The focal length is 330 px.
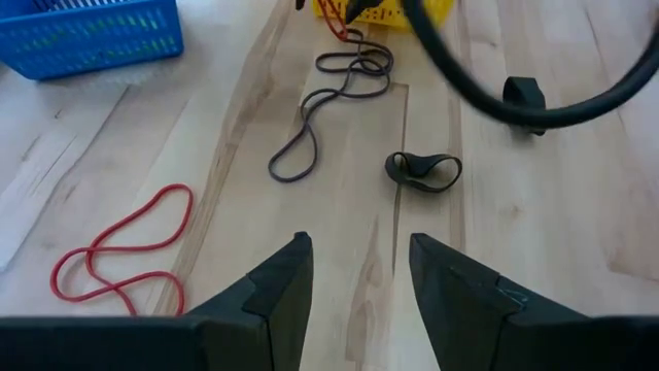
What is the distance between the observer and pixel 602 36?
330 mm

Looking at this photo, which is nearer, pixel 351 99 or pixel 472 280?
pixel 472 280

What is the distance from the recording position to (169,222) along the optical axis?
212mm

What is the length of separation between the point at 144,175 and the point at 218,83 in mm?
99

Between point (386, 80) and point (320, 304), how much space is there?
194mm

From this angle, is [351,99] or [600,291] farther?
[351,99]

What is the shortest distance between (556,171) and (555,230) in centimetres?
5.0

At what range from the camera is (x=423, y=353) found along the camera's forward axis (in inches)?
6.95

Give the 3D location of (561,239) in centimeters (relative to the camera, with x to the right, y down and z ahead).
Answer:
(14.8, 3.3, 21.3)

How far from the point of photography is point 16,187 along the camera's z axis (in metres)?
0.222

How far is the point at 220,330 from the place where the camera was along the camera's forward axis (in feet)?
0.128

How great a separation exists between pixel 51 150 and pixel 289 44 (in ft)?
0.679

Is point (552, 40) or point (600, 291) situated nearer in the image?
point (600, 291)

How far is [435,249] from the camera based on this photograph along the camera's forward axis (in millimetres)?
90

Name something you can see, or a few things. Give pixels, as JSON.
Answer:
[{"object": "red rubber band", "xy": [124, 248]}, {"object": "long dark band", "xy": [338, 94]}, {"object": "small black band", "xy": [423, 169]}]

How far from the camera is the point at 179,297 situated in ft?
0.609

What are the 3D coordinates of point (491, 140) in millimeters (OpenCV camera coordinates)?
(122, -37, 255)

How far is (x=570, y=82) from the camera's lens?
293mm
